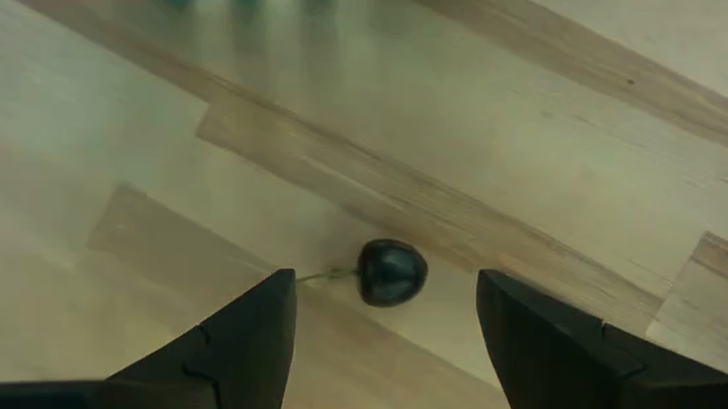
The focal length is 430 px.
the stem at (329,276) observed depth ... 16.5 centimetres.
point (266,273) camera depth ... 16.7 centimetres.
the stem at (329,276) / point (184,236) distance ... 5.9 centimetres.
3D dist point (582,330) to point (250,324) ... 5.7 centimetres.
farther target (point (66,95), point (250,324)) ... Point (66,95).
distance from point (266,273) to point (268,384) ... 9.1 centimetres.
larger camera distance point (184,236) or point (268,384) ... Point (184,236).
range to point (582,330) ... 7.4 centimetres.
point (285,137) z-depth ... 16.5 centimetres.
